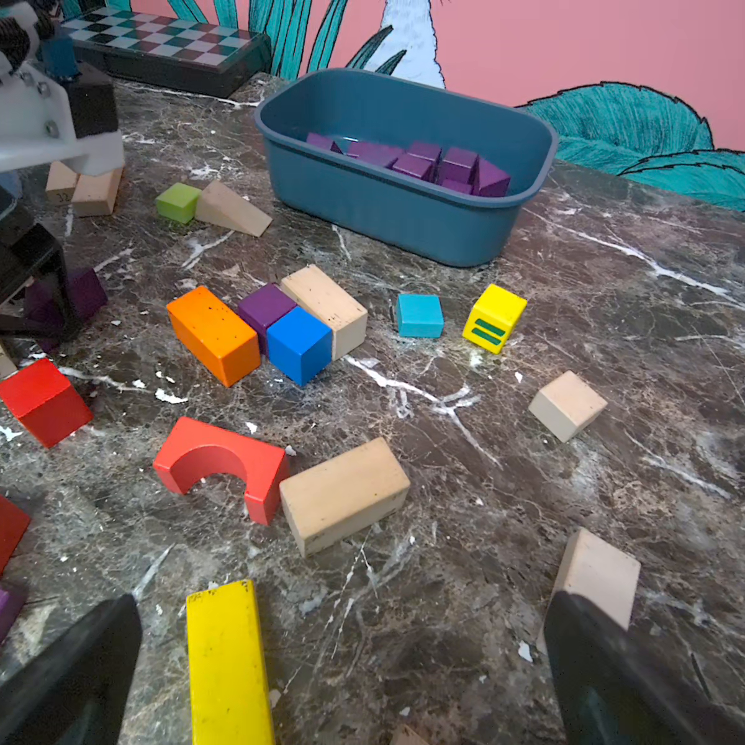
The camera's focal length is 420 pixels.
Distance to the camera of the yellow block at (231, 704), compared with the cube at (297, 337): closer.
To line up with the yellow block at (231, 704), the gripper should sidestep left.
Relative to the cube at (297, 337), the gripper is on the right.
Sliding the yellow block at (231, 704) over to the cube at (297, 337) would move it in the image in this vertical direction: up.
